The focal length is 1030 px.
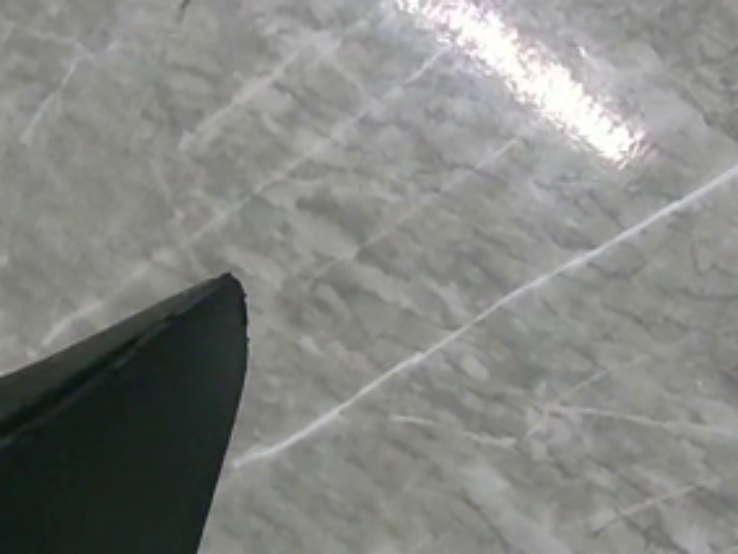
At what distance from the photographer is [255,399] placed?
385 millimetres

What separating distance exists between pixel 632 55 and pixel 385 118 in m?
0.084

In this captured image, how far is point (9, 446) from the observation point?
3.84 inches

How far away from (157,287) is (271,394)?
6.0 centimetres

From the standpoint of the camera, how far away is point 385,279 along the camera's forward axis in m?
0.340

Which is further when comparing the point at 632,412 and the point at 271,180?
the point at 271,180

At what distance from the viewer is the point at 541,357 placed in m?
0.315

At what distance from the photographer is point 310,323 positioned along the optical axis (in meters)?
0.362

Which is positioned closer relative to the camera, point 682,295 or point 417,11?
point 682,295

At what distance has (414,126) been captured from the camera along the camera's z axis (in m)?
0.318

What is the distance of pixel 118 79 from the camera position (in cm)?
38.1

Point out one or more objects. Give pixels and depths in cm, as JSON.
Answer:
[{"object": "marble table", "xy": [572, 81], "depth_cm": 28.5}]

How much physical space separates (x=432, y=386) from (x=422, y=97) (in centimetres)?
9.5

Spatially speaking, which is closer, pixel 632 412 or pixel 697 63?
pixel 697 63

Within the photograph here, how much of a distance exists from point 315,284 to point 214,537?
4.70 inches

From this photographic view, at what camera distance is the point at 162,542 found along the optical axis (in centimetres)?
13.1

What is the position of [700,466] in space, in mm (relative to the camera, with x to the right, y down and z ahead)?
(97, 56, 295)

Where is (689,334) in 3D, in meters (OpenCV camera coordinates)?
(0.092, 0.017, 0.286)
